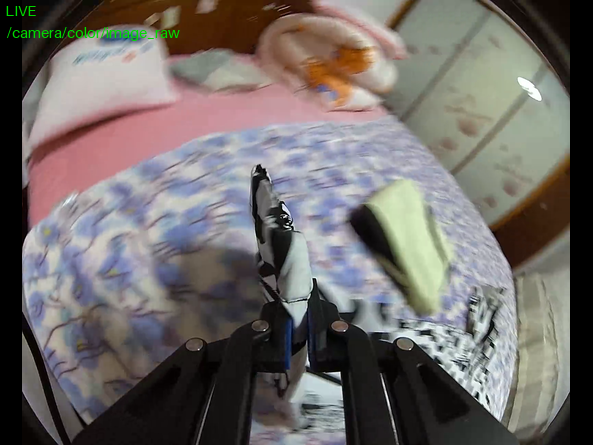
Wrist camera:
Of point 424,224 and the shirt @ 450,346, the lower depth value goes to the shirt @ 450,346.
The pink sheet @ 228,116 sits 41.2 centimeters from the camera.
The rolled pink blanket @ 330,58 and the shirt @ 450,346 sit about 98.2 centimeters from each other.
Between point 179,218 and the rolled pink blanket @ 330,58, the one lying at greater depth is the rolled pink blanket @ 330,58.
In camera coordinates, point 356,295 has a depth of 32.0 centimeters.
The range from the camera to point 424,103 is 143.5 centimeters.
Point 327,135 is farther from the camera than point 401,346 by 46.6 centimeters.
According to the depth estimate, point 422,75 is 128.3 centimeters from the camera.
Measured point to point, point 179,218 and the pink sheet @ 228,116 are 28.8 centimeters apart.
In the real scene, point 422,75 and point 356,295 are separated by 213.4 centimeters, point to point.
